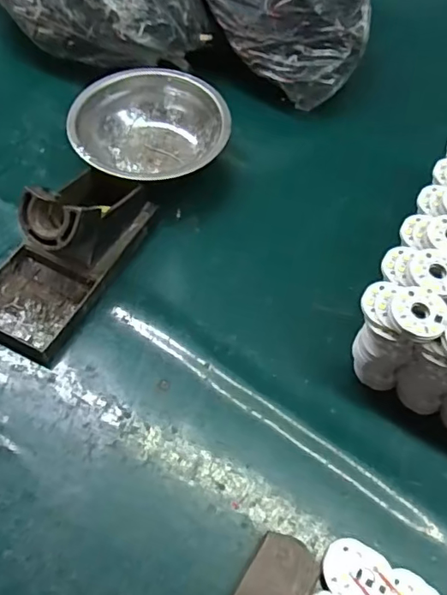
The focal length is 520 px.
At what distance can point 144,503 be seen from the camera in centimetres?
30.7

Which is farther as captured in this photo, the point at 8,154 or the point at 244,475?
the point at 8,154

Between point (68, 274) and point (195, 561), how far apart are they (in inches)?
8.36

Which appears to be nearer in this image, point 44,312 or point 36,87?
point 44,312

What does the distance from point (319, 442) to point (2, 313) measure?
0.756 ft

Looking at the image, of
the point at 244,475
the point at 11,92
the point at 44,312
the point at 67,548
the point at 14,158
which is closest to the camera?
the point at 67,548

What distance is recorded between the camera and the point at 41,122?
0.474 meters

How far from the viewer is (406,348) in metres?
0.303

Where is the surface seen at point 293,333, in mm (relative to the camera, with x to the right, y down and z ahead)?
(50, 26, 374)

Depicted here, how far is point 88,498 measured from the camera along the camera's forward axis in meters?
0.305

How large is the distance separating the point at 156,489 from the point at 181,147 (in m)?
0.286

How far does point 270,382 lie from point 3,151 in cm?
30.1

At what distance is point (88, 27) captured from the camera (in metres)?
0.462

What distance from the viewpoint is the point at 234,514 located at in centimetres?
30.9

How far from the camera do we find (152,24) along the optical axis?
1.475ft

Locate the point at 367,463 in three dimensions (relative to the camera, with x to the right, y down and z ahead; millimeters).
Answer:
(90, 104, 326)

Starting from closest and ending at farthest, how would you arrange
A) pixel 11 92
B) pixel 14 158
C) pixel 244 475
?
pixel 244 475, pixel 14 158, pixel 11 92

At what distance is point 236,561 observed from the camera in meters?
0.295

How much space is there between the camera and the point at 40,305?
368 millimetres

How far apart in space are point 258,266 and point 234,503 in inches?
6.88

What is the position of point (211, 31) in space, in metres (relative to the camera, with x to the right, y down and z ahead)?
(-0.011, -0.245, 0.483)

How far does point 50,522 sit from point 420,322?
236 millimetres

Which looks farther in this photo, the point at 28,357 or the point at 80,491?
the point at 28,357
